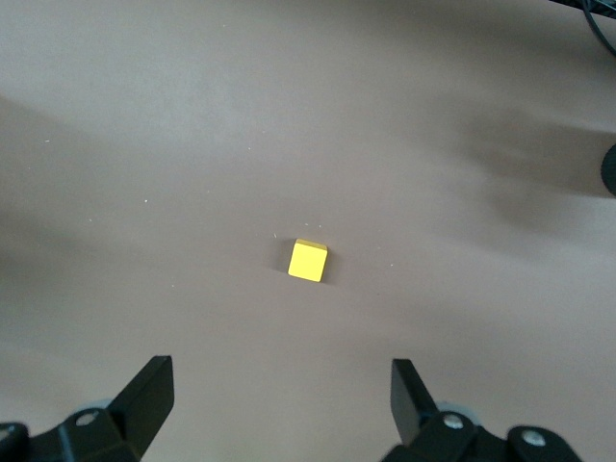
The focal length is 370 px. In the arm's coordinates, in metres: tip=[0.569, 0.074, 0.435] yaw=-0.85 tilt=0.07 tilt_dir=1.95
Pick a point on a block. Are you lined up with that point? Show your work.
Block: pixel (309, 261)
Going straight down, the gripper lands at: (318, 248)
Error right in the image ~ -0.013 m
Error up in the image ~ -0.019 m
Image right, in the arm's axes = (cos(yaw), sin(yaw)) = (cos(-0.85), sin(-0.85)) = (0.660, -0.751)
Image up, in the arm's axes = (-sin(yaw), cos(yaw)) = (0.751, 0.660)
Move = error right * image right + error up * image up = -0.013 * (0.660, -0.751) + (-0.019) * (0.751, 0.660) = (-0.023, -0.003) m
New position = tip + move = (0.569, 0.074) + (-0.023, -0.003) = (0.546, 0.071) m
Length of the move = sqrt((-0.023)**2 + (-0.003)**2) = 0.023 m
Lined up (within 0.02 m)? 0.023 >= 0.02, so no
